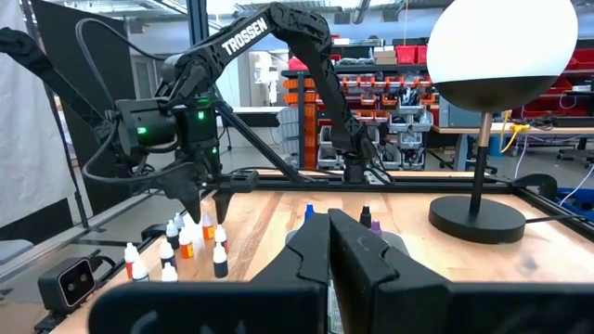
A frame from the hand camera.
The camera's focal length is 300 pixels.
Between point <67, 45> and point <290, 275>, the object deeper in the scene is point <67, 45>.
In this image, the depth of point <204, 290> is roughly 0.04 m.
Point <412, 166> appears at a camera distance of 2.20 m.
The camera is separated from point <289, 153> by 2.81 m.
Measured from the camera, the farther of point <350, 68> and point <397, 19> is point <397, 19>.
